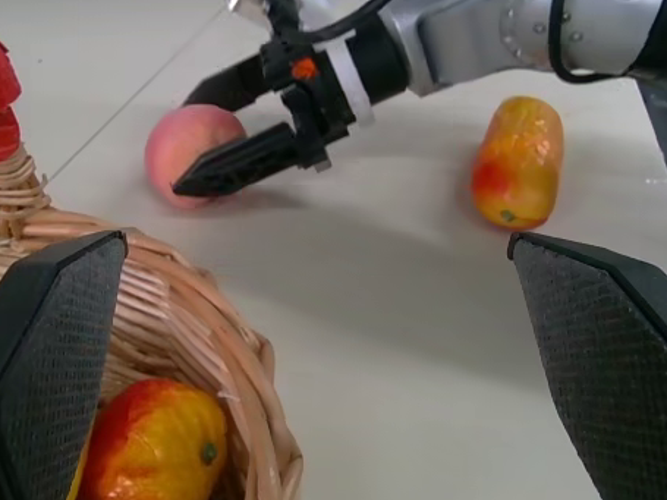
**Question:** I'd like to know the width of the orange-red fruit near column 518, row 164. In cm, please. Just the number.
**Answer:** 4.7

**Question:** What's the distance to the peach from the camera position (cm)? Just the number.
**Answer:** 32.8

